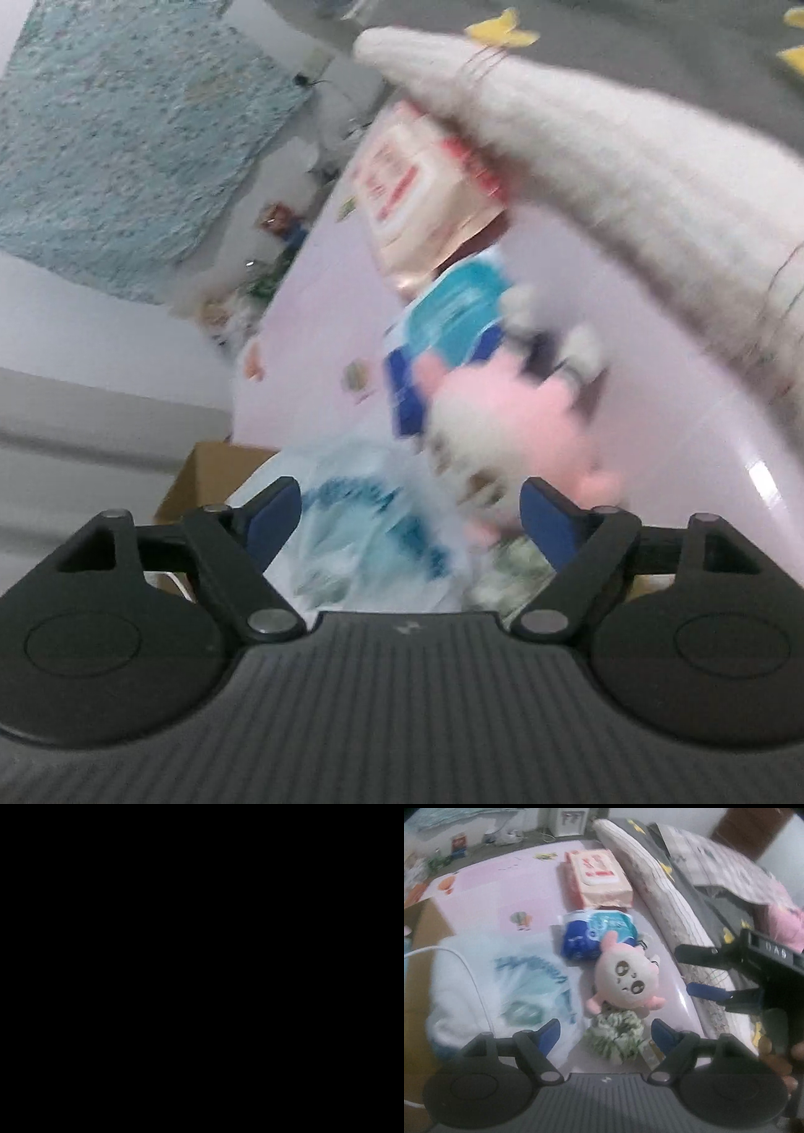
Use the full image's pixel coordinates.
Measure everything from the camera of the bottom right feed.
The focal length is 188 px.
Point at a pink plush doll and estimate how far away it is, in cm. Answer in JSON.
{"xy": [626, 980], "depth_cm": 23.9}
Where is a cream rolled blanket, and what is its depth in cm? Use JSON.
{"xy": [656, 890], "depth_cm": 32.7}
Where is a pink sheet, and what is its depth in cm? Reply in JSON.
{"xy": [491, 895], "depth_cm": 32.0}
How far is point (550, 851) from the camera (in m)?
0.407
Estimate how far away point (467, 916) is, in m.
0.290
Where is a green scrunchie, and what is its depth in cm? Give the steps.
Location: (616, 1036)
Edges: (598, 1054), (636, 1014)
Span in pixels = sqrt((636 - 598)^2 + (1054 - 1014)^2) = 55 px
Real span: about 7.7 cm
Distance from the camera = focal length * real span / span in pixels = 188 * 7.7 / 55 = 26.3 cm
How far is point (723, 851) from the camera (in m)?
0.501
